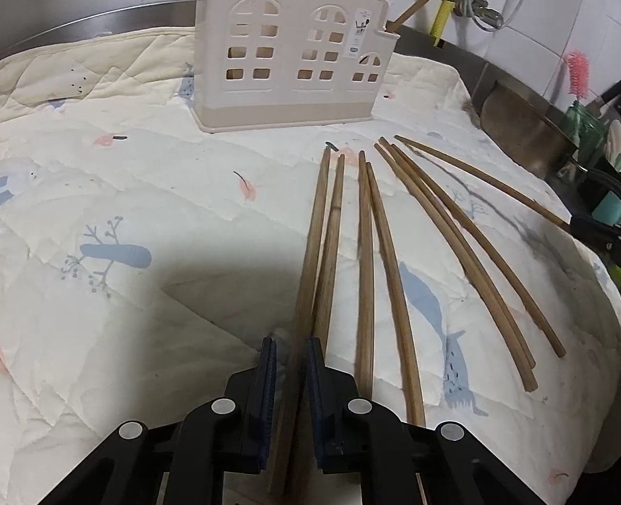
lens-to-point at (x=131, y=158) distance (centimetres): 19.6
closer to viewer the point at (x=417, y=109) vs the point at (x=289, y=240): point at (x=289, y=240)
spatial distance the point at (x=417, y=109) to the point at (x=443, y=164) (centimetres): 15.6
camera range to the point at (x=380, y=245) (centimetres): 18.8
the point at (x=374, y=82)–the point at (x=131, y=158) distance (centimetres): 24.5
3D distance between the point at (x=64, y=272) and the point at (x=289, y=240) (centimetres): 13.4
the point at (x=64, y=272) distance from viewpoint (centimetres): 12.7
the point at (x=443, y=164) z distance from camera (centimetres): 28.9
